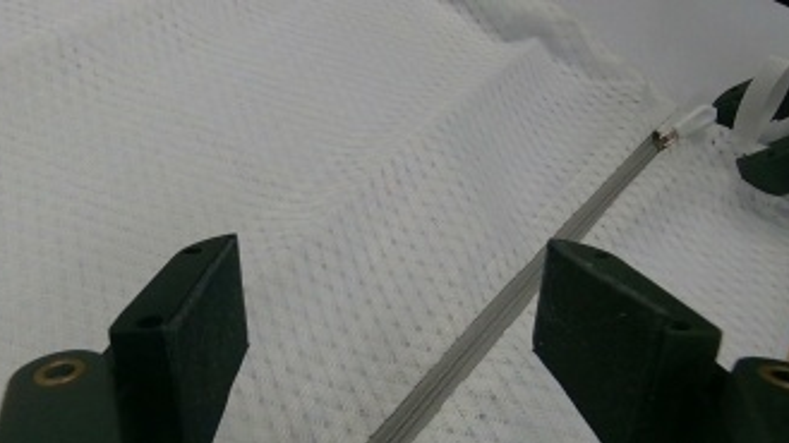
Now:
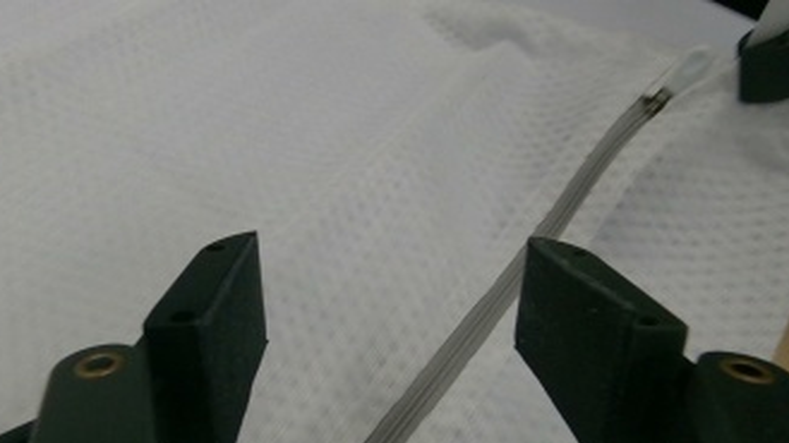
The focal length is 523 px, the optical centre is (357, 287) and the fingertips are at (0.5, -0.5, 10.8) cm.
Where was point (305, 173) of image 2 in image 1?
[335, 155]
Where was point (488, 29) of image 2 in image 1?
[519, 22]
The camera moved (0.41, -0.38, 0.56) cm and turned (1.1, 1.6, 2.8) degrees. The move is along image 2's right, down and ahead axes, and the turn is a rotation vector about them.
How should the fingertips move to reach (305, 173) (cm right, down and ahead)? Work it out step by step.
In image 1: (335, 155)
Lens distortion: small
Corrected for the turn = (335, 155) rotated by (-1.1, -1.6, -2.8) degrees = (314, 167)
Shift in x = 314 − 305 = 9 px, too small to triangulate
Depth by eye ≈ 21.9 cm
Right of the camera = (x − centre x) × depth / focal length = (305 − 357) × 21.9 / 523 = -2.2 cm
Down from the camera = (y − centre y) × depth / focal length = (173 − 287) × 21.9 / 523 = -4.8 cm
Offset = (right, down, depth) − fingertips = (-2.2, -4.8, 21.9) − (0.5, -0.5, 10.8) = (-2.7, -4.3, 11.1) cm
Would the fingertips close on that exact spot? no
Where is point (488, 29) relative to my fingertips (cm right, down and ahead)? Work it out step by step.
In image 1: (519, 22)
Lens distortion: small
Corrected for the turn = (519, 22) rotated by (-1.1, -1.6, -2.8) degrees = (489, 29)
Shift in x = 489 − 488 = 1 px, too small to triangulate
Depth by eye ≈ 29.0 cm
Right of the camera ≈ 7.3 cm
Down from the camera ≈ -14.5 cm
Offset = (right, down, depth) − fingertips = (7.3, -14.5, 29.0) − (0.5, -0.5, 10.8) = (6.8, -14.0, 18.2) cm
Would the fingertips close on that exact spot? no
